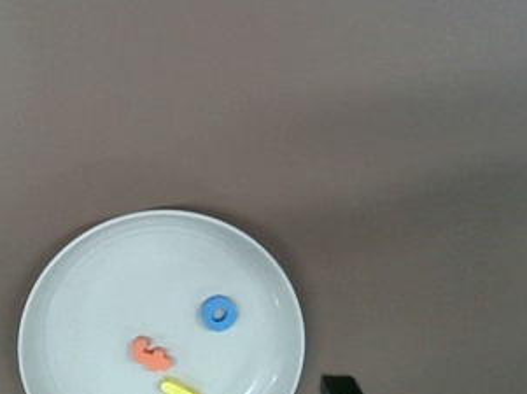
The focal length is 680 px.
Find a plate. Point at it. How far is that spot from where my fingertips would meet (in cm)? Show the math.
Where the fingertips would meet: at (126, 389), depth ≈ 16.4 cm
Plate: at (163, 340), depth ≈ 48.8 cm
Forward = object depth − fingertip depth = 48.8 − 16.4 = 32.4 cm
Right of the fingertips ≈ 0.6 cm
Down from the fingertips ≈ 8.3 cm
Straight-line distance = √(forward² + right² + down²) = √(32.4² + 0.6² + 8.3²) = 33.5 cm
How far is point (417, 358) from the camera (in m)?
0.501
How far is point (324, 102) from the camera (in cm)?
47.2
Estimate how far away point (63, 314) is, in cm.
47.9
